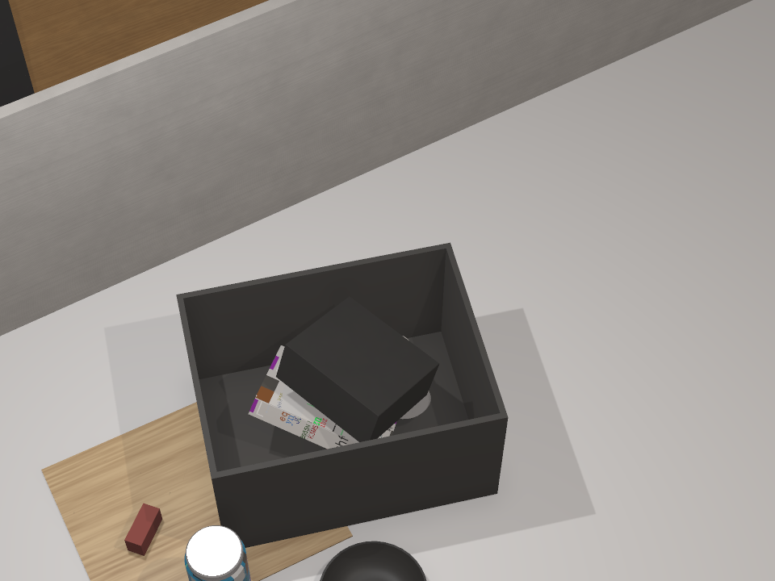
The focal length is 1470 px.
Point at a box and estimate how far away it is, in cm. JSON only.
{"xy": [357, 370], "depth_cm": 201.1}
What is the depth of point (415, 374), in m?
2.032
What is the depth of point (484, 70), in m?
2.530
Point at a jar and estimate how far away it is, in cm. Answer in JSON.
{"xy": [216, 556], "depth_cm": 191.6}
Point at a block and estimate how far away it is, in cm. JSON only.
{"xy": [143, 529], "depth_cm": 206.2}
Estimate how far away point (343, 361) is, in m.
2.017
